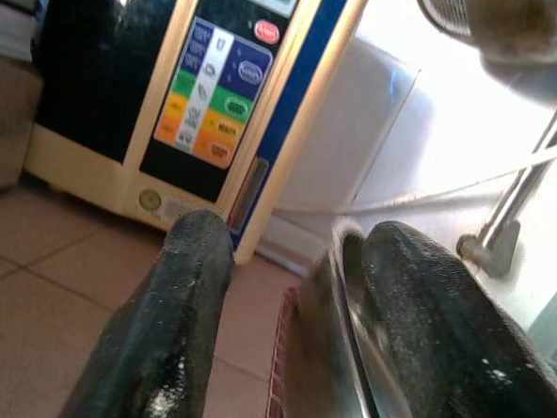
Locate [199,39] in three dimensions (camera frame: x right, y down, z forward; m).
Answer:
(-0.062, -0.133, 0.300)

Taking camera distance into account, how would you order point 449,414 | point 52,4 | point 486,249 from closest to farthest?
1. point 449,414
2. point 52,4
3. point 486,249

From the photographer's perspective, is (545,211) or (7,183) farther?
(545,211)

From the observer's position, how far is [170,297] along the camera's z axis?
0.064 m

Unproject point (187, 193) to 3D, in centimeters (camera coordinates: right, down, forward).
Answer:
(-7.9, -1.3, 32.8)

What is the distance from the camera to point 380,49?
468 millimetres

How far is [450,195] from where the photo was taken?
493mm

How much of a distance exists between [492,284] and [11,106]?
57.1 cm

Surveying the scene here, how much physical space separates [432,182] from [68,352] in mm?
439

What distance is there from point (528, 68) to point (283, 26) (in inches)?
13.59

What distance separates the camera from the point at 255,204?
1.097ft

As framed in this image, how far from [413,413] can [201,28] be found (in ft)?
0.990

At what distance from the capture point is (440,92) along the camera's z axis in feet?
1.558

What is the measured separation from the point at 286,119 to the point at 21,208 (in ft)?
0.758

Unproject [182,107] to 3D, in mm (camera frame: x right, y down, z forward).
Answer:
(-79, -83, 311)

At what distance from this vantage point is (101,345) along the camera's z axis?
0.059 m

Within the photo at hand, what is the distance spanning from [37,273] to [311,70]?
0.820ft

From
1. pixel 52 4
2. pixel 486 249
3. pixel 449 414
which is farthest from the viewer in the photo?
pixel 486 249

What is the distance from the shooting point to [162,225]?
336mm

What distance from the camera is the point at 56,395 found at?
17.9 centimetres

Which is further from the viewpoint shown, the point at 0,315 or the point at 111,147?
the point at 111,147

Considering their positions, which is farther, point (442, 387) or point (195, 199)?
point (195, 199)

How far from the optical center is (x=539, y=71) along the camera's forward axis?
0.467 metres
